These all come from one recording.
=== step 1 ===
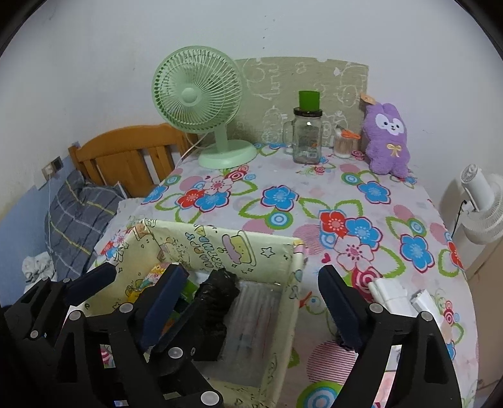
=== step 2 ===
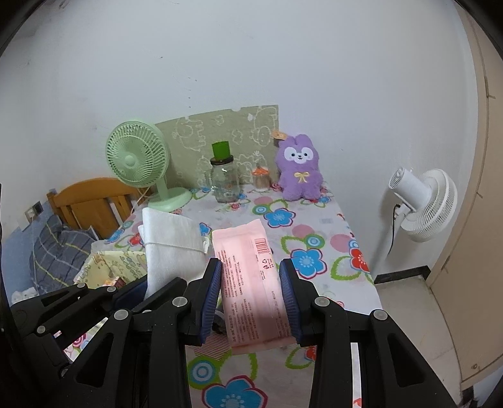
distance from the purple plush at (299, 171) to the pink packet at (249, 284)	50.4 centimeters
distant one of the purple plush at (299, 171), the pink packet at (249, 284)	the purple plush
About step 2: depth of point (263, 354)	22.0 centimeters
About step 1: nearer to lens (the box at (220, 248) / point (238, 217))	the box at (220, 248)
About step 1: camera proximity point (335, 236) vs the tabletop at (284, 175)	point (335, 236)
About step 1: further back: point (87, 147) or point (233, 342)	point (87, 147)
